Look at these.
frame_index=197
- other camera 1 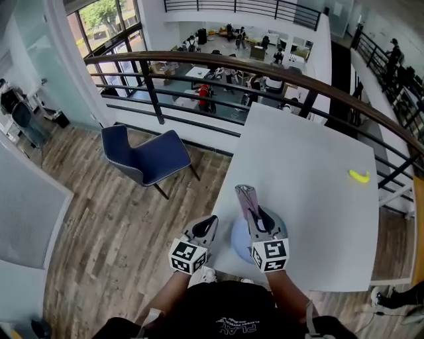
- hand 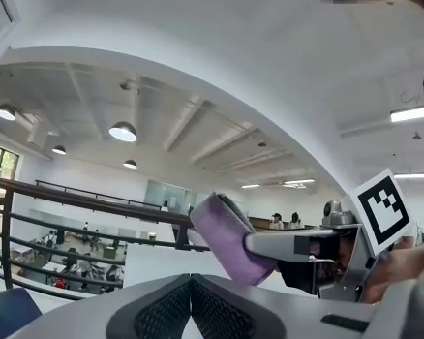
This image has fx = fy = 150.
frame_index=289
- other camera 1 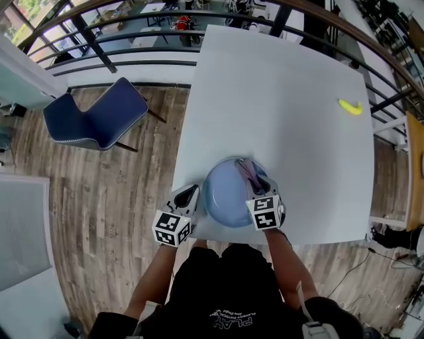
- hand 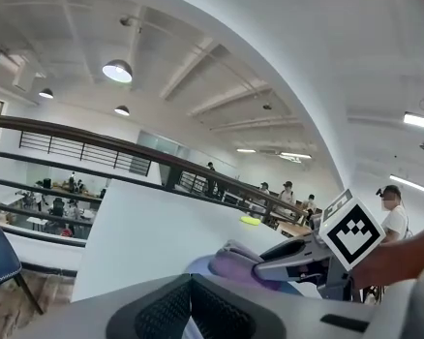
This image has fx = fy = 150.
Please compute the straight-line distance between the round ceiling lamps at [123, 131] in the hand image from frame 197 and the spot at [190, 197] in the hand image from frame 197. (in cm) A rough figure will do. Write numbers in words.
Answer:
Five hundred fourteen centimetres.
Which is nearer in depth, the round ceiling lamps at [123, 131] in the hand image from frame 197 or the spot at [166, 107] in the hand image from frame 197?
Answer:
The round ceiling lamps at [123, 131] in the hand image from frame 197.
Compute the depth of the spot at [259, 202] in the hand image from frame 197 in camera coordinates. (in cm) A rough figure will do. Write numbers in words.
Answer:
Six hundred ninety-six centimetres.
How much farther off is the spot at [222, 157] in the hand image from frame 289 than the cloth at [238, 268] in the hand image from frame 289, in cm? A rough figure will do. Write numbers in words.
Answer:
Seven hundred twenty-eight centimetres.
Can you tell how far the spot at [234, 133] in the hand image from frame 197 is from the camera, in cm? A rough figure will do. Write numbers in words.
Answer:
Four hundred ninety-one centimetres.
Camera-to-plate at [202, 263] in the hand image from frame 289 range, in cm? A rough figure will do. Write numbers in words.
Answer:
Twenty-two centimetres.
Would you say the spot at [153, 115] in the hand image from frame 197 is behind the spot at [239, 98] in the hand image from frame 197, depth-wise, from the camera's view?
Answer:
Yes.
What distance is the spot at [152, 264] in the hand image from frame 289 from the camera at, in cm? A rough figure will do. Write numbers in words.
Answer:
Twenty centimetres.
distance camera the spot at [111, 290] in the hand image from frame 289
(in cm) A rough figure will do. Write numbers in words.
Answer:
Eleven centimetres.
